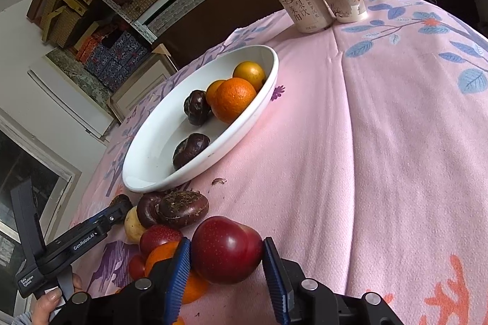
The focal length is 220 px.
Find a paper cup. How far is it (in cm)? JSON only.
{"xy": [309, 9], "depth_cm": 21.9}
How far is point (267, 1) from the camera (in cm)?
74.0
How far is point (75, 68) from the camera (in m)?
1.167
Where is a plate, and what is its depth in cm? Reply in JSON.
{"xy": [147, 171], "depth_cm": 28.5}
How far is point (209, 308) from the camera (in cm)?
13.6
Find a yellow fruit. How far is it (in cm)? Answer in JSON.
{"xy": [250, 71], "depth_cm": 21.1}
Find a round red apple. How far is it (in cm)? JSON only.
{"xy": [226, 247], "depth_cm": 10.8}
